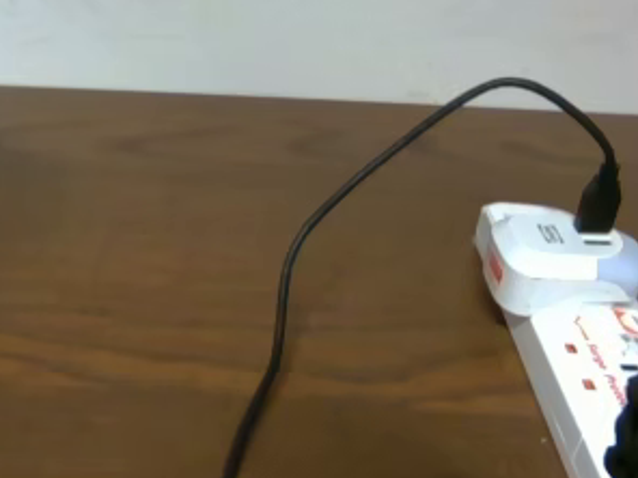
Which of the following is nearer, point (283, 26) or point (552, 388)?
point (552, 388)

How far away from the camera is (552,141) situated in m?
0.58

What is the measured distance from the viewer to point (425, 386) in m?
0.34

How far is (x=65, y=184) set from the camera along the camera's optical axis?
464mm

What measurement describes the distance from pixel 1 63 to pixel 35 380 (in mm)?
379

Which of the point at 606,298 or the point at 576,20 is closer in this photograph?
the point at 606,298

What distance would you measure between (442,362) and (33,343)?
20.2 cm

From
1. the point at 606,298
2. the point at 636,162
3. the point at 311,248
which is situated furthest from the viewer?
the point at 636,162

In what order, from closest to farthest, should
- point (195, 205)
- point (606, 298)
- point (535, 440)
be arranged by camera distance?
point (535, 440), point (606, 298), point (195, 205)

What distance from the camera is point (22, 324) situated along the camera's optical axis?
1.141 ft

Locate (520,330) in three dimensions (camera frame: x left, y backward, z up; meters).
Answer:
(-0.098, -0.360, -0.045)

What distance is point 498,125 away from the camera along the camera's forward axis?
1.959ft

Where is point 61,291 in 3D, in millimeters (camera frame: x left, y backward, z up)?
(141, -371, -29)

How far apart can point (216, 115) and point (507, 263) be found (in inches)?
12.04

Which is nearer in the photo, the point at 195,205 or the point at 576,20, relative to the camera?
the point at 195,205

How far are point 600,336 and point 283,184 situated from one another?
0.757 feet

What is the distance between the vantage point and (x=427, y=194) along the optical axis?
491 millimetres

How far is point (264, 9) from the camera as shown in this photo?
0.57 metres

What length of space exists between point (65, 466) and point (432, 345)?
0.605 feet

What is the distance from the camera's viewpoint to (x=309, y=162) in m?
0.52

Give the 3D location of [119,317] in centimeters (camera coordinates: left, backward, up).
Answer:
(10.5, -35.9, -4.1)

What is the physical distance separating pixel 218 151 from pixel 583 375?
304 mm

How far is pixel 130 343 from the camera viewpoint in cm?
34.5
